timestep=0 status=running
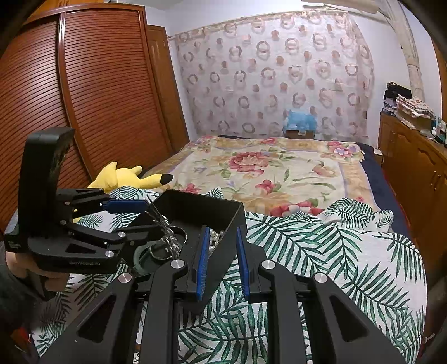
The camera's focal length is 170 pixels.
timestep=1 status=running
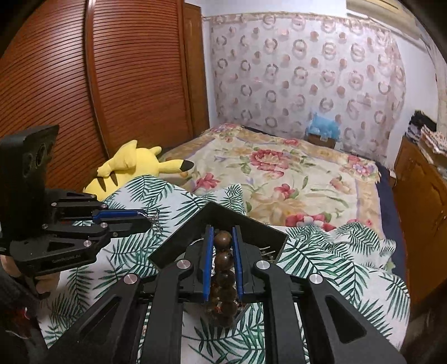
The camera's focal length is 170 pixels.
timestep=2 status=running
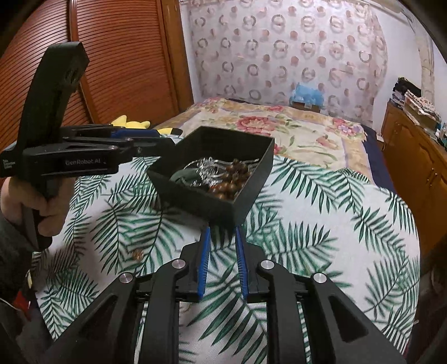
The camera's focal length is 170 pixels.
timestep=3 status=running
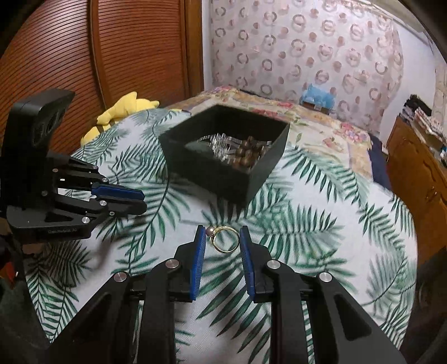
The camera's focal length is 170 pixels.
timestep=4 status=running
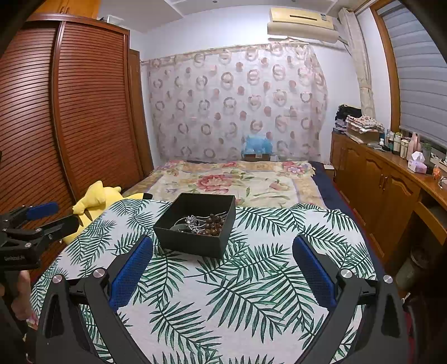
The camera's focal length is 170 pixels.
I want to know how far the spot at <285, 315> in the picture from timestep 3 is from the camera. 47 millimeters
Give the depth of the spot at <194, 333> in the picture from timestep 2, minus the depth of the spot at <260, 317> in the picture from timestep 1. -49 millimeters
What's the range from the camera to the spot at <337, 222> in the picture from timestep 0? 427 millimeters
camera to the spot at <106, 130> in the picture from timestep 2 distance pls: 155 millimeters
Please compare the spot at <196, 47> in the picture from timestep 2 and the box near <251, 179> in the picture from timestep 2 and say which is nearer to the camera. the box near <251, 179> in the picture from timestep 2
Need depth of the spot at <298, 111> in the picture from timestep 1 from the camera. 1643 millimeters
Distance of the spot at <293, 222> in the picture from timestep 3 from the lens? 176 millimeters
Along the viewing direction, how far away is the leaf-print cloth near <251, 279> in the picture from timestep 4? 240 millimeters
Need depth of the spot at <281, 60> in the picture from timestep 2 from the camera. 1411 millimeters
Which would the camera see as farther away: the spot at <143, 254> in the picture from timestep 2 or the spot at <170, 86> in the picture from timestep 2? the spot at <170, 86> in the picture from timestep 2
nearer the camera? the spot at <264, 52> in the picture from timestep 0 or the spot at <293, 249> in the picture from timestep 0 the spot at <293, 249> in the picture from timestep 0
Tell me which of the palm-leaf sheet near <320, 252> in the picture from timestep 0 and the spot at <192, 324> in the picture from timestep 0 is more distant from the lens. the palm-leaf sheet near <320, 252> in the picture from timestep 0
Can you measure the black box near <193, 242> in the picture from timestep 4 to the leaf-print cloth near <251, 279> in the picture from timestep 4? 114 millimeters
